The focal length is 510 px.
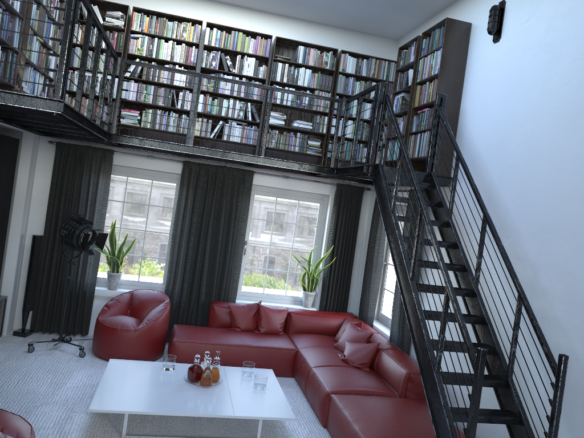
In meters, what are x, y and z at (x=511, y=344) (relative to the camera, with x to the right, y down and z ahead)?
(1.54, 1.02, 3.55)

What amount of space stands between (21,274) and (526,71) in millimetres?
6051

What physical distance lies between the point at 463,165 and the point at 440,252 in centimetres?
120

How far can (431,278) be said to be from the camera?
17.6 feet

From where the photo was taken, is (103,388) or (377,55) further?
(377,55)

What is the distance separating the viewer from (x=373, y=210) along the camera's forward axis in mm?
6929

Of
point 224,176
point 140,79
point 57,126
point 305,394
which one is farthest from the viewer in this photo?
point 224,176

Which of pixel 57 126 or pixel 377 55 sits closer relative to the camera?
pixel 57 126

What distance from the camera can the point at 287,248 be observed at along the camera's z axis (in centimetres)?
712

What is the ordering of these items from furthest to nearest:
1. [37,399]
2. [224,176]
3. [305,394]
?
1. [224,176]
2. [305,394]
3. [37,399]

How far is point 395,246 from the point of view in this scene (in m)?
4.34

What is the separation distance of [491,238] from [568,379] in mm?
1361

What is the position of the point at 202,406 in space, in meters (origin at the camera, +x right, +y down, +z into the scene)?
(-0.75, 1.75, 4.26)

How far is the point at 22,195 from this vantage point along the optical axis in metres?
6.02

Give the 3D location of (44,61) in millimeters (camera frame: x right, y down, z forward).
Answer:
(-2548, -1413, 5196)

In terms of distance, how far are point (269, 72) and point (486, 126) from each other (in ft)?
10.1

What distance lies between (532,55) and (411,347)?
323cm

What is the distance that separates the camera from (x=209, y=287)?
21.9 feet

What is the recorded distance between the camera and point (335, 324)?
6.69 meters

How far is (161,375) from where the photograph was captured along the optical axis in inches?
190

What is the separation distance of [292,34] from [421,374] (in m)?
4.90

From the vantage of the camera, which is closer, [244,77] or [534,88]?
[534,88]

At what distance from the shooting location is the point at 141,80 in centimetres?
629
